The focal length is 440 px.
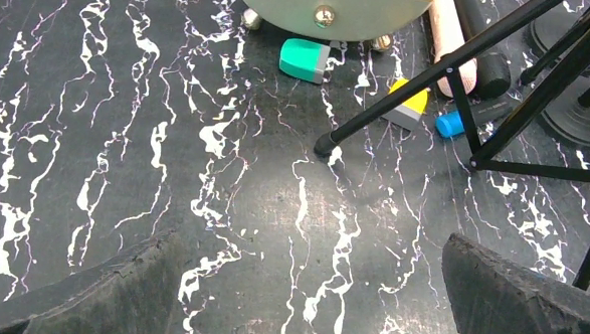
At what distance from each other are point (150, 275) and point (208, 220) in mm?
283

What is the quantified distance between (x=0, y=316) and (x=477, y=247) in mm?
114

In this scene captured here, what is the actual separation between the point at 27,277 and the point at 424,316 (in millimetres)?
338

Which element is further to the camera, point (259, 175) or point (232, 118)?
point (232, 118)

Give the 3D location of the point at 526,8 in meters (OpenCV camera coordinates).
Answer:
(0.155, -0.106, 0.287)

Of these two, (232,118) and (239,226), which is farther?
(232,118)

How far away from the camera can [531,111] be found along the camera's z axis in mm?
362

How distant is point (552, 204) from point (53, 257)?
0.493m

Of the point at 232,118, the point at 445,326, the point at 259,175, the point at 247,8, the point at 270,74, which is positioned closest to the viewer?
the point at 445,326

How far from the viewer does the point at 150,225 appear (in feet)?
1.285

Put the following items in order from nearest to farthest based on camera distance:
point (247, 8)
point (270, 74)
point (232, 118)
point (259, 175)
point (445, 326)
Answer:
point (445, 326) → point (259, 175) → point (232, 118) → point (270, 74) → point (247, 8)

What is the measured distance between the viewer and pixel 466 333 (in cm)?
12.2

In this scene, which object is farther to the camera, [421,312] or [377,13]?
[377,13]

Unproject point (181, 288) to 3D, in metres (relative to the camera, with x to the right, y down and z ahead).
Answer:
(-0.096, 0.103, 0.368)

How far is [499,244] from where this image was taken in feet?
1.396

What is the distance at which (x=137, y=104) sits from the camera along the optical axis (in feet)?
1.488

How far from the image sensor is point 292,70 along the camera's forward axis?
1.604ft

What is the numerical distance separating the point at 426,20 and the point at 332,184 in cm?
28.9

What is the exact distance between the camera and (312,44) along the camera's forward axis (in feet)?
1.626

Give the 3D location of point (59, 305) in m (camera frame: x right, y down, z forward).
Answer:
(-0.045, 0.027, 0.085)

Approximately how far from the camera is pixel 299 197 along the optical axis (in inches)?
16.69

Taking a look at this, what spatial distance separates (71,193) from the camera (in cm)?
39.8

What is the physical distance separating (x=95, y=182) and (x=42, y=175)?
0.153 feet
